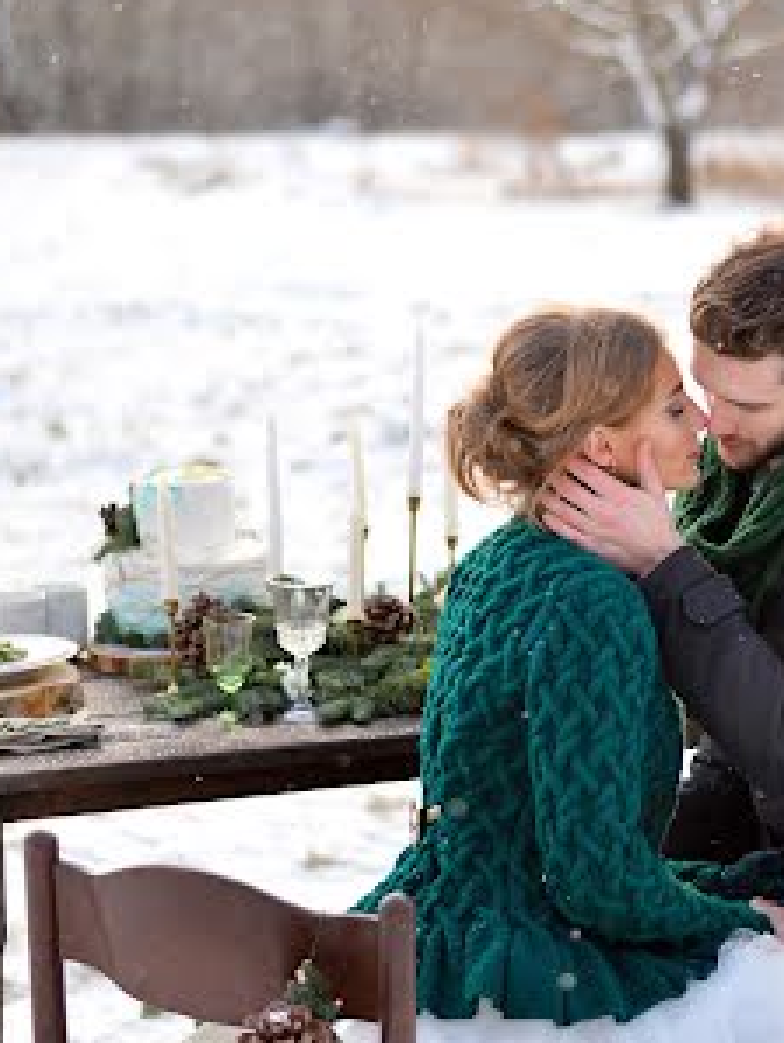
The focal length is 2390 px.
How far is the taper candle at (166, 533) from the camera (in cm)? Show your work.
Edges: (164, 473), (170, 608)
True size ~ 19.2 cm
Size in pixels = sqrt((170 - 164)**2 + (608 - 473)**2) = 135 px
Depth = focal length * true size / size in pixels = 2390 * 19.2 / 135 = 339.9 cm
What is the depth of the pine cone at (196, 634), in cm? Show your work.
Edges: (209, 594), (180, 674)
True size ~ 12.0 cm
Size in pixels = sqrt((209 - 180)**2 + (674 - 594)**2) = 85 px
Depth = focal length * true size / size in pixels = 2390 * 12.0 / 85 = 337.4 cm
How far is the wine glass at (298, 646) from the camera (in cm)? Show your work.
Edges: (299, 577), (299, 714)
True size ~ 18.7 cm
Size in pixels = 714 - 577 = 137 px
Depth = focal length * true size / size in pixels = 2390 * 18.7 / 137 = 326.2 cm
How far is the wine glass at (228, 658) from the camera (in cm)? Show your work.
Edges: (229, 609), (226, 695)
True size ~ 12.0 cm
Size in pixels = sqrt((229 - 226)**2 + (695 - 609)**2) = 86 px
Depth = focal length * true size / size in pixels = 2390 * 12.0 / 86 = 333.5 cm
